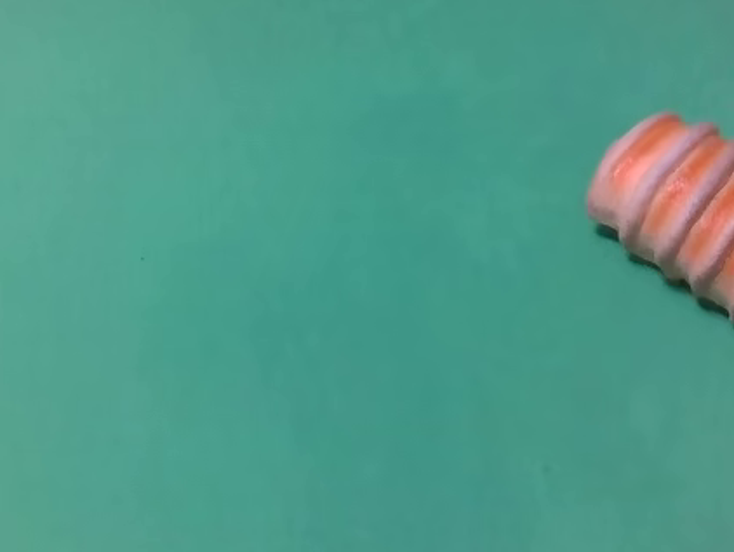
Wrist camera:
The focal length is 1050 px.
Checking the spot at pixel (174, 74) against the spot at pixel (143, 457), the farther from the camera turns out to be the spot at pixel (174, 74).
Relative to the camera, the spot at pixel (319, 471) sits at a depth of 36.3 cm.
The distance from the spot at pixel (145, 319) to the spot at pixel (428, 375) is 10.8 cm.
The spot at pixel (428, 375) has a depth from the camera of 38.3 cm.
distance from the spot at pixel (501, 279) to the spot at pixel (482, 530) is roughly 9.9 cm
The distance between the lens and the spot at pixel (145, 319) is 39.6 cm.
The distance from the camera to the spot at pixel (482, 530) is 35.3 cm.
